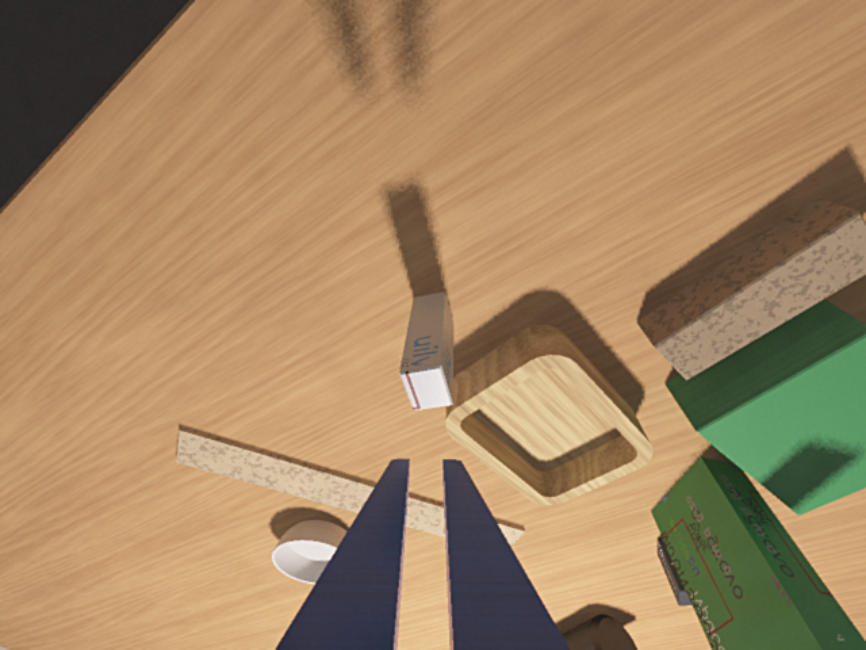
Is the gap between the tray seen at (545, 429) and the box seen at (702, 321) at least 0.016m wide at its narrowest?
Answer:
Yes.
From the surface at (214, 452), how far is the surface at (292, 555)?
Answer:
Approximately 0.120m.
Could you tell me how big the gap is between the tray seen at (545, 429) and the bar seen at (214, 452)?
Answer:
Approximately 0.061m.
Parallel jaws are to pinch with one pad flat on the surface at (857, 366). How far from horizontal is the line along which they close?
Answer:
Approximately 90°.
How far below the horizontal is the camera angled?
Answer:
Approximately 58°.
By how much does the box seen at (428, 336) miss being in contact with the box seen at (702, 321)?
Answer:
Approximately 0.091m.
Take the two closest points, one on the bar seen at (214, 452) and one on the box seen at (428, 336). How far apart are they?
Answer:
Approximately 0.133m.
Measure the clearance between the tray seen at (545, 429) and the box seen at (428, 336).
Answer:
Approximately 0.026m.
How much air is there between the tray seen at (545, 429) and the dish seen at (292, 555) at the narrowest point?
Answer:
Approximately 0.144m.
